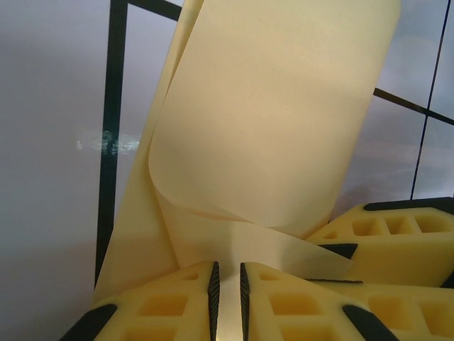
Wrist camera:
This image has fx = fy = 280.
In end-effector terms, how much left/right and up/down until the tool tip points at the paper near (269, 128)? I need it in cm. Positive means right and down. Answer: (1.4, -4.2)
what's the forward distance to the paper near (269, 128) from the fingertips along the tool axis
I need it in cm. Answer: 2.7
